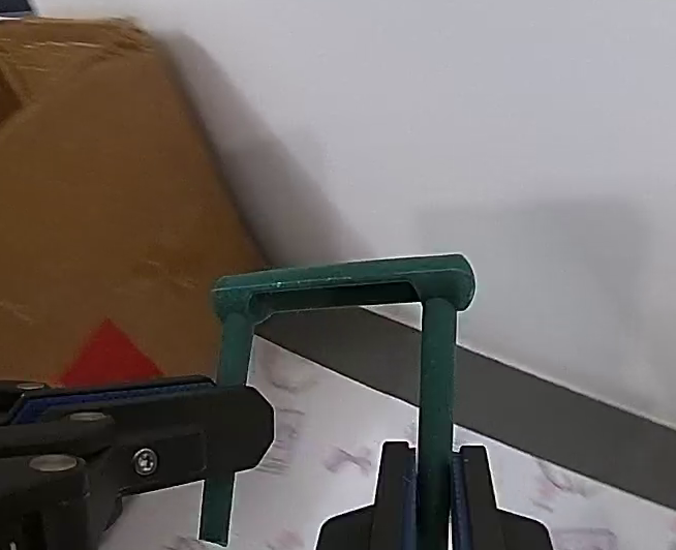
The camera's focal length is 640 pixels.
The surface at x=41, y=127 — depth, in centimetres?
The camera is 25 cm from the surface at x=41, y=127.

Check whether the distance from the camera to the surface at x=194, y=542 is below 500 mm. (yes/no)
yes

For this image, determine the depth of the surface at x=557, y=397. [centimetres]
About 33 cm from the camera.

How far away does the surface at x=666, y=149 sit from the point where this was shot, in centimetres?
About 19 cm.

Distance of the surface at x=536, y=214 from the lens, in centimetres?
That's 25 cm.

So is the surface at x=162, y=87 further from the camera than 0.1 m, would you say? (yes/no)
yes

